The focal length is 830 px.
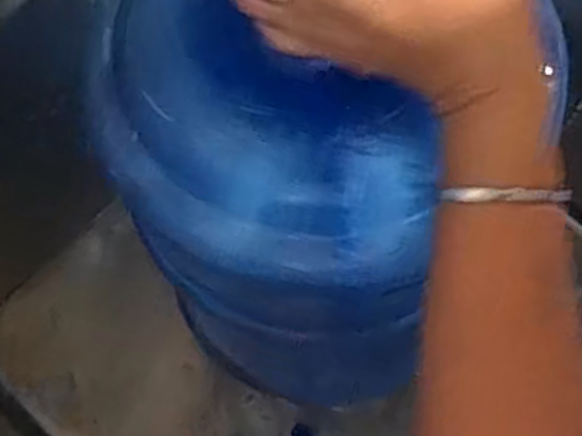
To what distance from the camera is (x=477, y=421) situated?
0.991 ft

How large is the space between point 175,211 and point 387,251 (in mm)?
105

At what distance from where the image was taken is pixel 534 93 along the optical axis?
1.091 ft

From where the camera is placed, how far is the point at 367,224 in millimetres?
394

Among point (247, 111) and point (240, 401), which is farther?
point (240, 401)

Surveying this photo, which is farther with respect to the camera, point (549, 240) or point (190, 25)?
point (190, 25)

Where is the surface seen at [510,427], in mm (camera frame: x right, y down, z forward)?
(80, 76, 302)

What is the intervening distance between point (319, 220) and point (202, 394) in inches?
17.73

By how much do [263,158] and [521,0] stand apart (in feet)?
0.472

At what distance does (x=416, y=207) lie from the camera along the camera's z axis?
39.1 cm

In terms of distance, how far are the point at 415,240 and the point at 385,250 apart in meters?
0.015

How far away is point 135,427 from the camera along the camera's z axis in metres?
0.813

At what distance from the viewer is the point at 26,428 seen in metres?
0.760

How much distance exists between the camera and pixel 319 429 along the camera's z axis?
0.782 metres

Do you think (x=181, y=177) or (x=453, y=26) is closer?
(x=453, y=26)

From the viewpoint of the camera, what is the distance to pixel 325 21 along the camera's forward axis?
33.7cm

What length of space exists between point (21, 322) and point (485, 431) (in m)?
0.664

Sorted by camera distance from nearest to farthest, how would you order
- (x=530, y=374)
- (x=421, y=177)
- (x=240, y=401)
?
(x=530, y=374)
(x=421, y=177)
(x=240, y=401)

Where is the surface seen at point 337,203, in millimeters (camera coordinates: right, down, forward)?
(22, -7, 398)

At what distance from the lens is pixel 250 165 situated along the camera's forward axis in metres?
0.406

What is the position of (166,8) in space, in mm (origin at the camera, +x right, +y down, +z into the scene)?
(-63, -107, 423)

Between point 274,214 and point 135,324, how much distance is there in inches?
21.62

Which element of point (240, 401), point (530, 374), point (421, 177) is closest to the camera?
point (530, 374)
